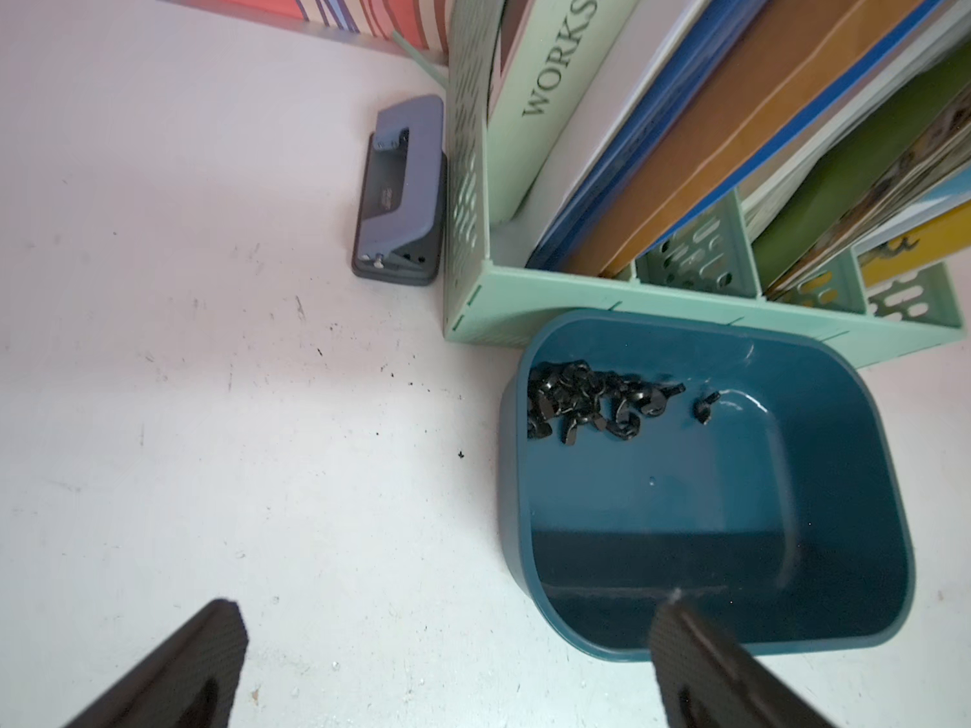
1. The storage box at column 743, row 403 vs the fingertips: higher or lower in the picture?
In the picture, the storage box at column 743, row 403 appears higher than the fingertips.
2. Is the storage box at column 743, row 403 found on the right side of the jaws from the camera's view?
Yes
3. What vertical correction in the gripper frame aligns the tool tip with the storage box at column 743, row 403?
Move 0.073 m down.
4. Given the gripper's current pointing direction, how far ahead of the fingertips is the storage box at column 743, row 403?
Something like 0.221 m.
